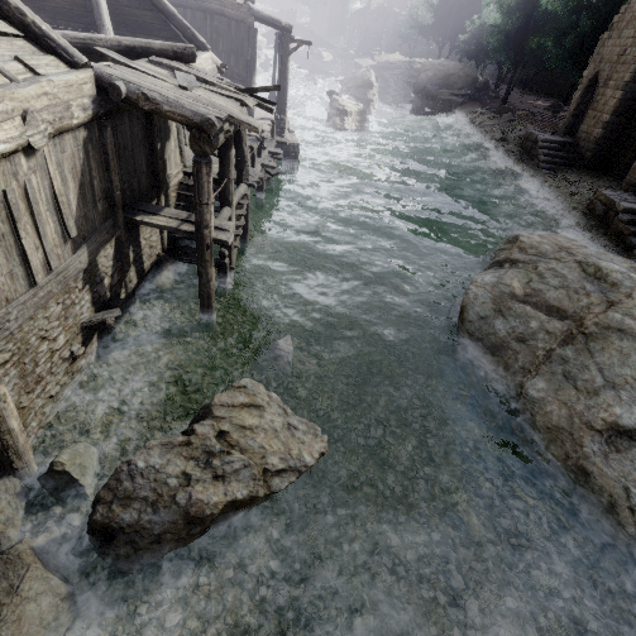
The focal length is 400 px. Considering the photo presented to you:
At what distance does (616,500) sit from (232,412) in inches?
286

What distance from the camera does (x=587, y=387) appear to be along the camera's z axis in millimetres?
9132

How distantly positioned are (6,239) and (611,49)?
34.6 m

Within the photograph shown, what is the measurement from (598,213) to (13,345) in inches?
961

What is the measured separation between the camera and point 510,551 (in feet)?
24.7

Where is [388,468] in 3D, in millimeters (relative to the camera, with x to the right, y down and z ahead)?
(1474, 3199, 8573)

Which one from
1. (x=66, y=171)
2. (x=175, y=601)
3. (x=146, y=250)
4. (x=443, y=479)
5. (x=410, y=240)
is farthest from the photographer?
(x=410, y=240)

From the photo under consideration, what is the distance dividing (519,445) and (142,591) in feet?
27.0

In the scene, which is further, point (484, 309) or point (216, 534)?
point (484, 309)

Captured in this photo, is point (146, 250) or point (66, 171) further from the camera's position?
point (146, 250)

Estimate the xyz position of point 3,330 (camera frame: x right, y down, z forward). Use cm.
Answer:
(-496, 20, 603)

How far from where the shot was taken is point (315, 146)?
29.7m

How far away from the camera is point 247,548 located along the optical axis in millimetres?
6665

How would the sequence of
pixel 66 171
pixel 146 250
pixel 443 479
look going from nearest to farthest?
pixel 66 171, pixel 443 479, pixel 146 250

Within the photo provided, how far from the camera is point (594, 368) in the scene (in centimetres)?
929

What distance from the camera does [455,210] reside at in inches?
869

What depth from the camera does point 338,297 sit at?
13670 mm

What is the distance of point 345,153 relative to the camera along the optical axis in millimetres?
29271

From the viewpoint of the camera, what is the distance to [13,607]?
4826 mm

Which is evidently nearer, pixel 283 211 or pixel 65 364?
pixel 65 364

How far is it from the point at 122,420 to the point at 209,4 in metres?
23.2

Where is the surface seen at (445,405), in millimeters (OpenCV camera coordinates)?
(3193, 2224, 10403)

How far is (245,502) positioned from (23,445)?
3.87m
